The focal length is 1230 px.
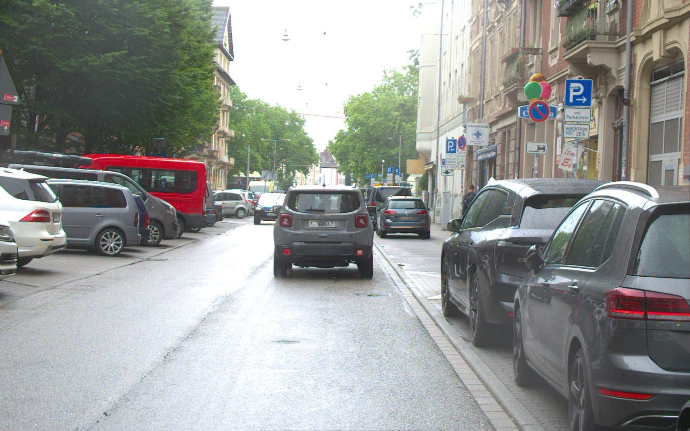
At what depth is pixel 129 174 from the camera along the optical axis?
107 ft

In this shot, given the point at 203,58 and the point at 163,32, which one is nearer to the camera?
the point at 163,32

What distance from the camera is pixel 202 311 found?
15445 mm

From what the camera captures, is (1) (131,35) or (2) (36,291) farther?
(1) (131,35)

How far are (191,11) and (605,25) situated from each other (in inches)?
813

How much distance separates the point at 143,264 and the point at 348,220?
18.9 feet

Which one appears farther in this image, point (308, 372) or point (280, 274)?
point (280, 274)

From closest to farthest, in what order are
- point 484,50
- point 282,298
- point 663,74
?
point 282,298 → point 663,74 → point 484,50

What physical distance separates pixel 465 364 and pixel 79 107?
113ft

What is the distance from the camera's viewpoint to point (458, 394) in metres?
9.36

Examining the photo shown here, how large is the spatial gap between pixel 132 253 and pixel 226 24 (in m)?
28.3

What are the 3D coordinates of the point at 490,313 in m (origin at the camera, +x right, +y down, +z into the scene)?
(1.43, 0.98, 11.91)

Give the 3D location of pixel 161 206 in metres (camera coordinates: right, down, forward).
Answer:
(-4.84, -0.13, 32.90)

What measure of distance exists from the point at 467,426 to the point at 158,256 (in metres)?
20.6

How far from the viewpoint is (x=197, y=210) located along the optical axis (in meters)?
38.5

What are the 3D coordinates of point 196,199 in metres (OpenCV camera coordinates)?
(-4.59, -0.37, 38.46)

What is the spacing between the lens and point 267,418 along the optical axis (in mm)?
8354

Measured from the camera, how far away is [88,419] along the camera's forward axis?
8227 mm

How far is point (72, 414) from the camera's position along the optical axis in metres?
8.50

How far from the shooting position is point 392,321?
1456 centimetres

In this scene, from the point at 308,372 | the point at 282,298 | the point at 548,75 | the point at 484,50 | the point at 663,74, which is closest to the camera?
the point at 308,372

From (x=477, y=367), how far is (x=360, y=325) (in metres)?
3.41

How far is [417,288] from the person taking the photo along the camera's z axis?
19.8 metres
